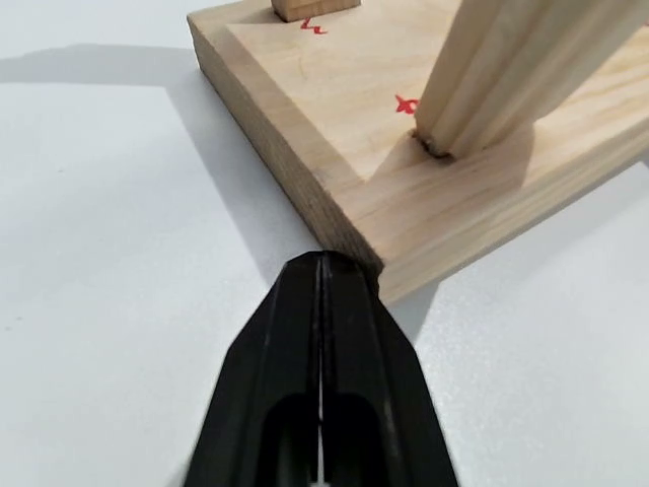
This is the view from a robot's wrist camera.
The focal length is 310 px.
Question: What's nearer the camera in this picture, the surface at (346,140) or the surface at (382,270)?
A) the surface at (382,270)
B) the surface at (346,140)
Answer: A) the surface at (382,270)

Question: please estimate depth for the surface at (418,17)
A) 14.7 centimeters
B) 25.4 centimeters
Answer: A) 14.7 centimeters

Question: At what distance from the camera does the surface at (607,456) appear?
A) 4.7 centimeters
B) 8.1 centimeters
Answer: B) 8.1 centimeters

Question: Looking at this photo, what's the depth of the surface at (133,360)?
A) 5.3 centimeters
B) 3.3 centimeters
C) 8.7 centimeters
Answer: C) 8.7 centimeters

Question: At what distance from the camera does the surface at (471,119) appear?
A) 4.6 centimeters
B) 7.9 centimeters
Answer: B) 7.9 centimeters

Question: Compute the depth of the surface at (117,397) in camera coordinates.
A) 8.2 centimeters
B) 4.2 centimeters
Answer: A) 8.2 centimeters

